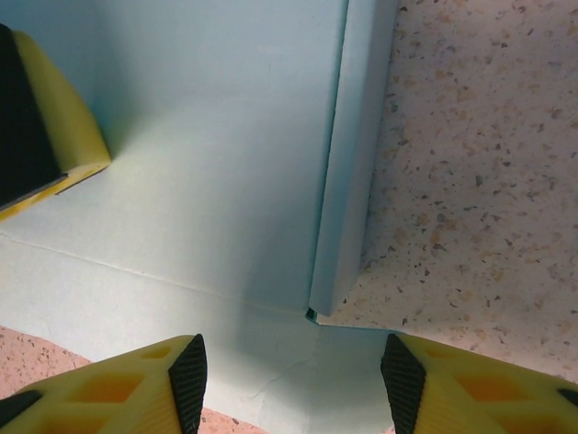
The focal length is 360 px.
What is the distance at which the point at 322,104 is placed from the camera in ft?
0.28

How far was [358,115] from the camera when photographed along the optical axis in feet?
0.27

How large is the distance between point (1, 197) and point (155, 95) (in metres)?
0.05

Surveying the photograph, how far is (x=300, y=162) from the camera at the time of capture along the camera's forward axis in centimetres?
8.9

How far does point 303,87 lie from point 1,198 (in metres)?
0.07

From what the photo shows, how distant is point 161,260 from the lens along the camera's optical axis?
0.11 meters

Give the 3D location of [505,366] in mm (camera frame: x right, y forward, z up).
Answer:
(43, 70, -29)

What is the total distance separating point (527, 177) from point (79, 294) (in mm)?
152

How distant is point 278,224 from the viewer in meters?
0.09

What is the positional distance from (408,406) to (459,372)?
0.049ft

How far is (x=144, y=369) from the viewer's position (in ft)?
0.23

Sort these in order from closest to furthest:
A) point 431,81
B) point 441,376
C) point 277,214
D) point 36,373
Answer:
point 441,376
point 277,214
point 431,81
point 36,373

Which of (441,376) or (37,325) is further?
(37,325)

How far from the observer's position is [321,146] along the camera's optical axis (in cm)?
8.7

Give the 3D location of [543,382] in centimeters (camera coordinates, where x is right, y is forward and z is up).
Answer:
(4.6, 6.4, -3.0)

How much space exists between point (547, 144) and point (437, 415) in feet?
0.28

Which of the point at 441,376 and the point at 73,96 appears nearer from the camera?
the point at 441,376

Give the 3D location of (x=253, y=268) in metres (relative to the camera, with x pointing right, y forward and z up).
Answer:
(-0.010, 0.097, -0.014)

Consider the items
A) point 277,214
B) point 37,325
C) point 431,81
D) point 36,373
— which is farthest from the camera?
point 36,373

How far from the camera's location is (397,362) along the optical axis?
0.08 meters

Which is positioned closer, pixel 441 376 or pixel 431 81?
pixel 441 376

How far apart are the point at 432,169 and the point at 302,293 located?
0.06 metres

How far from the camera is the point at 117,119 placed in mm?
111
